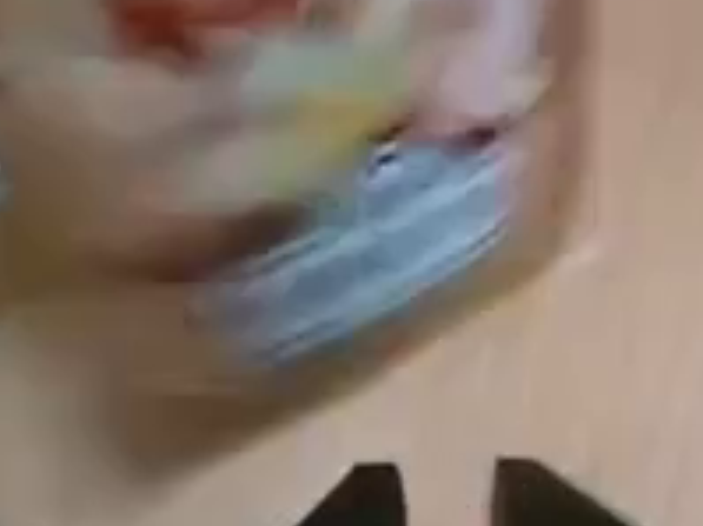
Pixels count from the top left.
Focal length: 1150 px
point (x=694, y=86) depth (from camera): 17.0 centimeters.
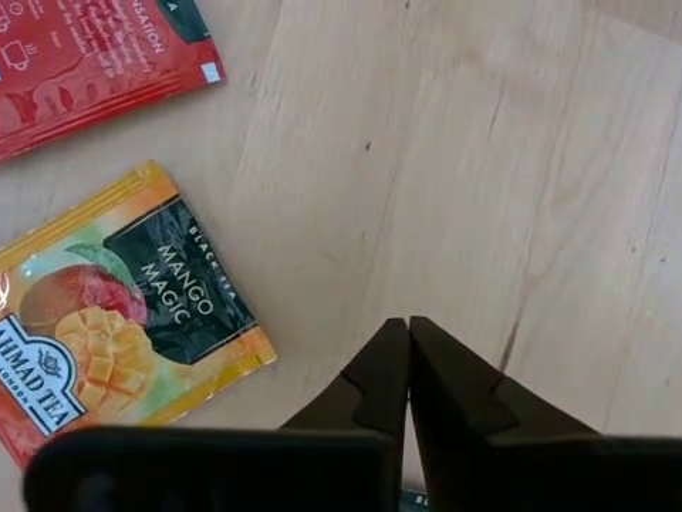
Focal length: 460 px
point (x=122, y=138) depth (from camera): 13.2 centimeters.
